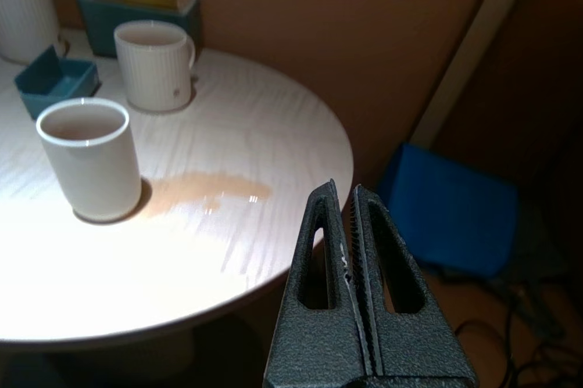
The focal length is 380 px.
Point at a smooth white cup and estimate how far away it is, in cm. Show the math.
Position in the image: (83, 128)
Edges: (78, 99), (101, 221)
Span in pixels = √((101 − 78)² + (221 − 99)²) = 124 px
Physical span ≈ 11.9 cm
Depth = focal length × physical span ÷ span in pixels = 380 × 11.9 ÷ 124 = 36.5 cm
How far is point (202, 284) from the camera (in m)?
0.347
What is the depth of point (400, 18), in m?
0.715
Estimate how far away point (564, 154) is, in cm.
82.9
